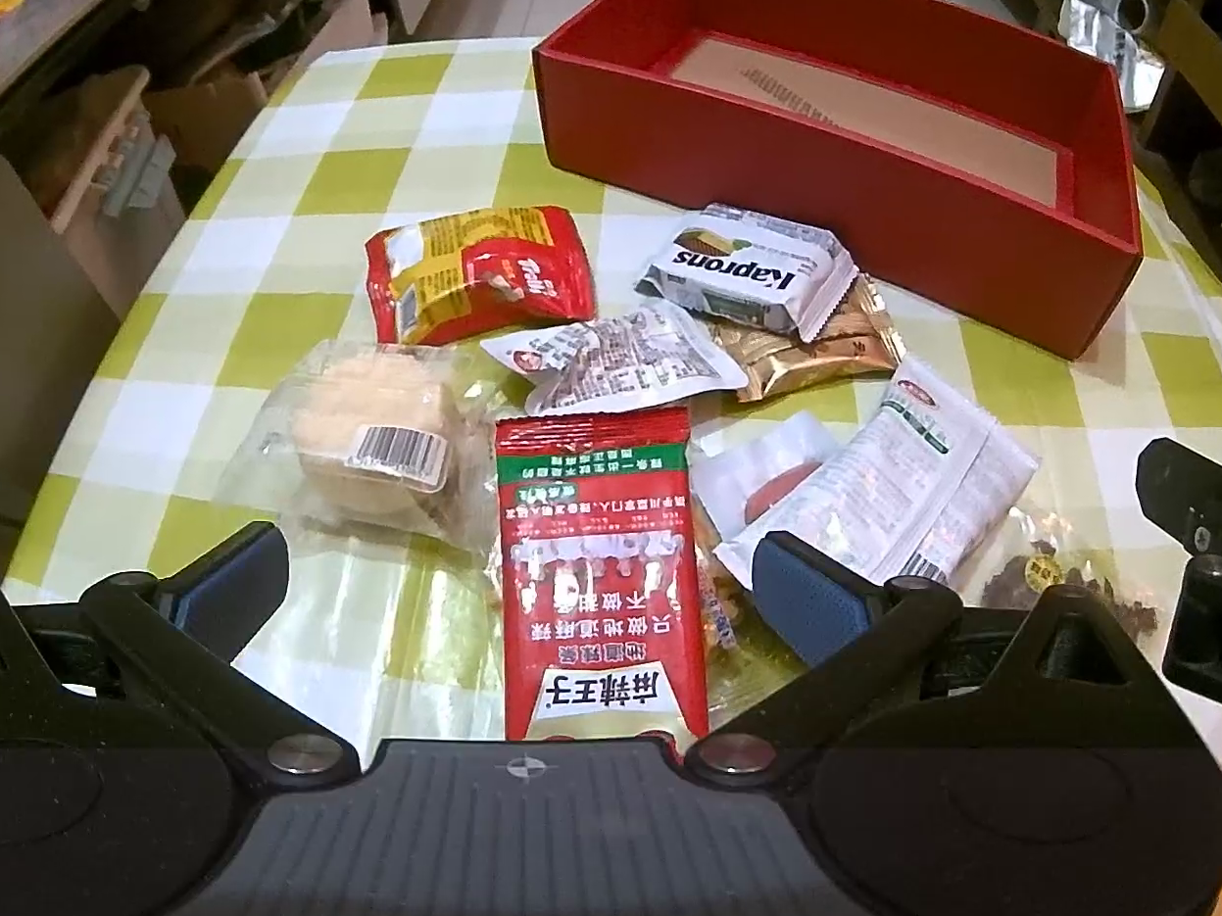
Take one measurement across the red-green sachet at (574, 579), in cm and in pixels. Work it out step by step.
Physical size ≈ 5.7 cm
Edge pixels: (501, 583), (699, 573)
Size in pixels = √((699 - 501)² + (583 - 573)²) = 198 px
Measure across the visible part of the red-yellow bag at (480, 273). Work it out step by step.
Physical size ≈ 9.7 cm
Edge pixels: (368, 292), (587, 256)
Size in pixels = √((587 - 368)² + (292 - 256)²) = 222 px
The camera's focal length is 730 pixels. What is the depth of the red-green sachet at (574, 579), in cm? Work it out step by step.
Distance = focal length × physical size / size in pixels = 730 × 5.7 / 198 = 21.0 cm
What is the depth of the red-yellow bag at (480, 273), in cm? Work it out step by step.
Distance = focal length × physical size / size in pixels = 730 × 9.7 / 222 = 31.9 cm
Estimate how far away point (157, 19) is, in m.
0.544
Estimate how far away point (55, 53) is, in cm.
29.1
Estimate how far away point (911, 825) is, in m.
0.045
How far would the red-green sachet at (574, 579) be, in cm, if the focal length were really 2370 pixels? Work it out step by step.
Distance = focal length × physical size / size in pixels = 2370 × 5.7 / 198 = 68.2 cm
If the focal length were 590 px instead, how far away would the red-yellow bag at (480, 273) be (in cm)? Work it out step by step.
Distance = focal length × physical size / size in pixels = 590 × 9.7 / 222 = 25.8 cm
